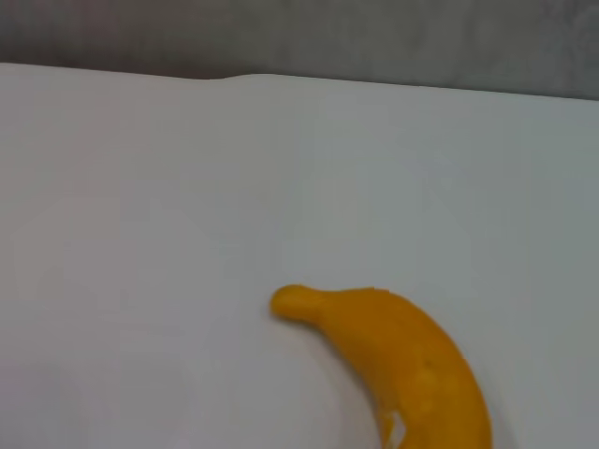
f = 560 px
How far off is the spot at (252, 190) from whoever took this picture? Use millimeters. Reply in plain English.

From where the picture was taken, the spot at (252, 190) is about 357 millimeters away.

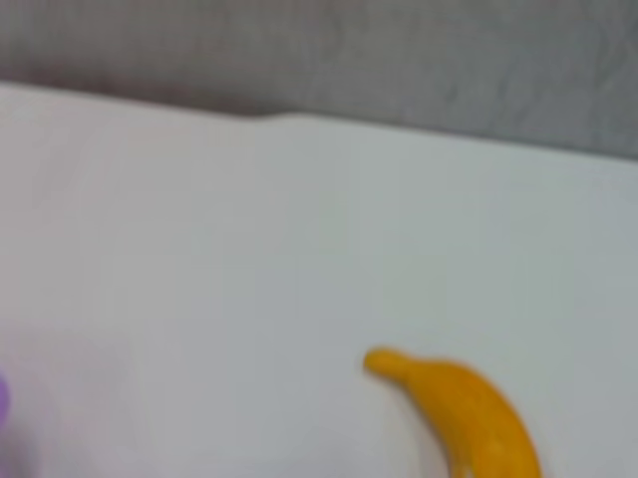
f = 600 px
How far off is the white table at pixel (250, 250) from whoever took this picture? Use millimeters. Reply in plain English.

From where the picture was taken, the white table at pixel (250, 250) is about 393 millimeters away.

